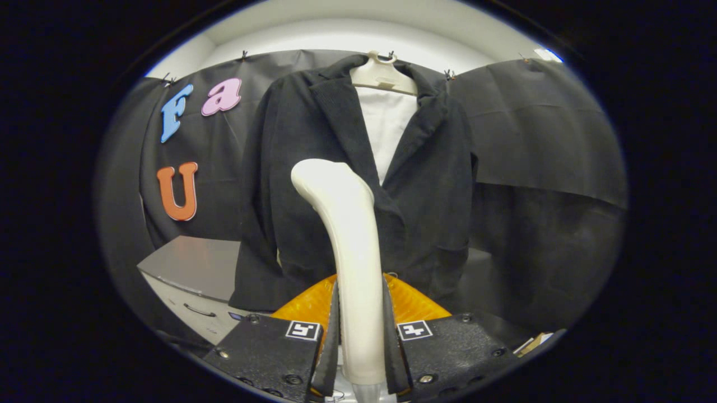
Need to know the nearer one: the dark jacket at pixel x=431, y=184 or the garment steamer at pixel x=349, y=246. The closer one is the garment steamer.
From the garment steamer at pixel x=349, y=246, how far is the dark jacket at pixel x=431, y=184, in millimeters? Just about 204 mm.
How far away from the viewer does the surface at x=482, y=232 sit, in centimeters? Maybe 76.7 cm.
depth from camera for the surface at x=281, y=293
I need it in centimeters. It's roughly 25.7 cm from the lens.
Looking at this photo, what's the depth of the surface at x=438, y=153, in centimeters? Depth: 26.8 cm.
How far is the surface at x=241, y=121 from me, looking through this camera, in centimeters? Approximately 49.7 cm.
